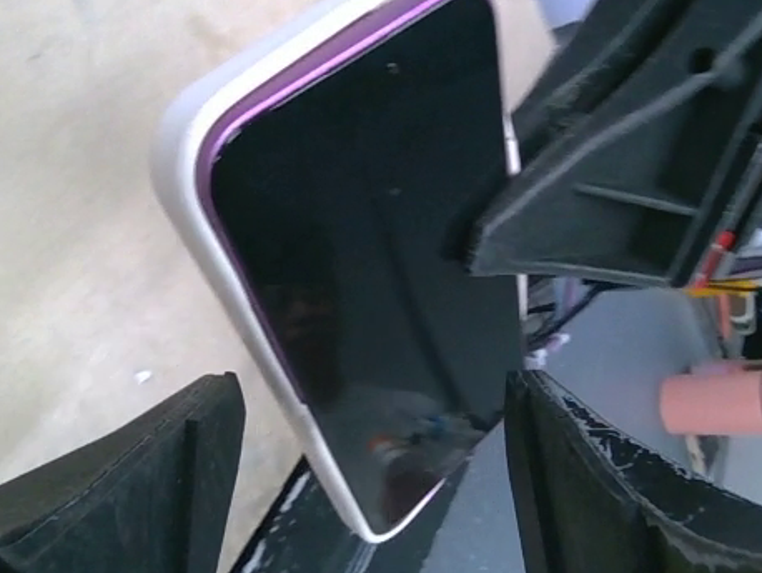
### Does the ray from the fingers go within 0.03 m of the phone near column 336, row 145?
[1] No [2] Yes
1

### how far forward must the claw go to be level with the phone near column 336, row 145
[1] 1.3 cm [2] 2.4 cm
2

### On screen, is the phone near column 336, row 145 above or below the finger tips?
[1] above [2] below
1

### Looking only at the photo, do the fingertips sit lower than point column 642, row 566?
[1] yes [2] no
2

